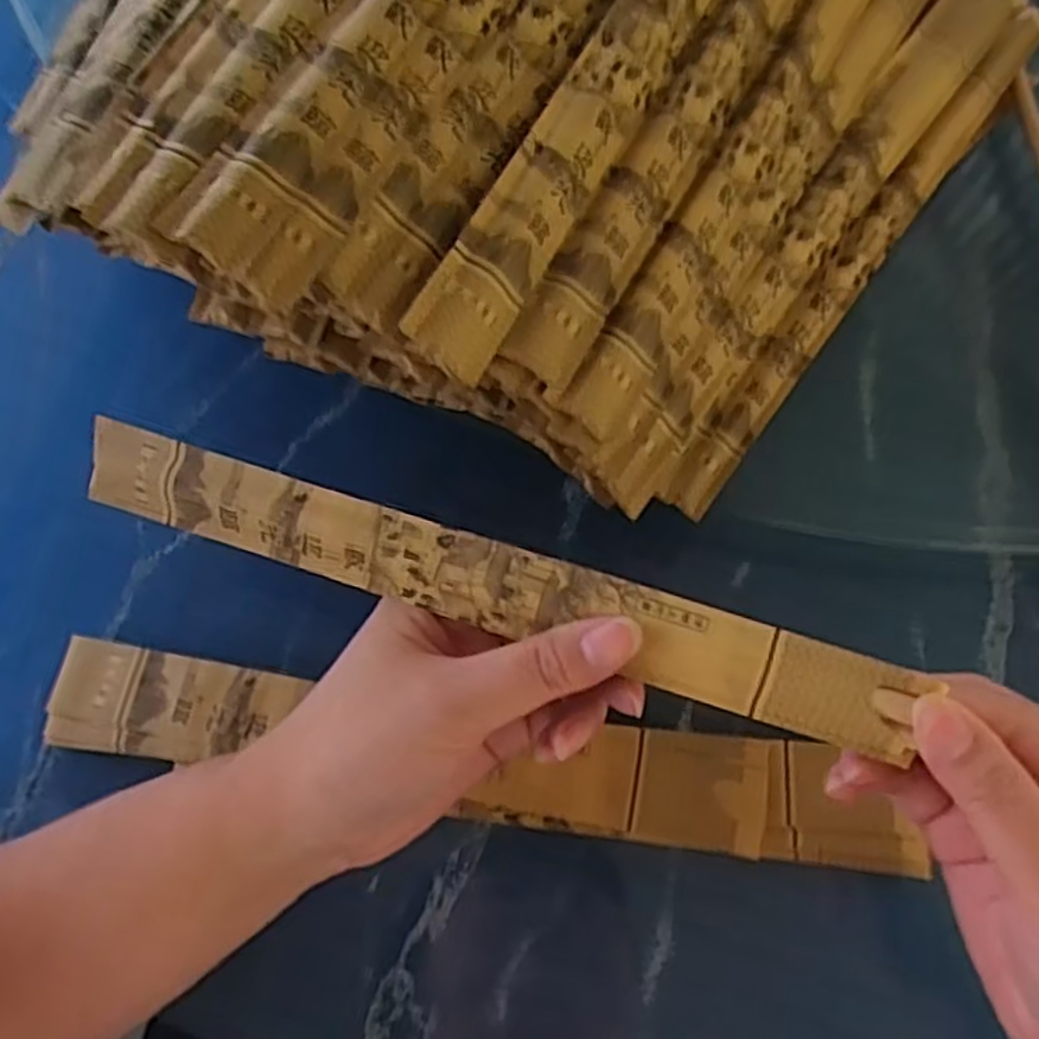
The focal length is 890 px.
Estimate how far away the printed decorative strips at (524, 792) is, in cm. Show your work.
Endpoints: (50, 697), (904, 820)
Physical size ~ 31.5 cm
Size in pixels = sqrt((904 - 50)**2 + (820 - 697)**2) = 863 px
Depth = focal length * physical size / size in pixels = 890 * 31.5 / 863 = 32.5 cm
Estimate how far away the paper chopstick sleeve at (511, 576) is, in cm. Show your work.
Endpoints: (90, 458), (905, 719)
Physical size ~ 25.0 cm
Size in pixels = sqrt((905 - 90)**2 + (719 - 458)**2) = 856 px
Depth = focal length * physical size / size in pixels = 890 * 25.0 / 856 = 26.0 cm
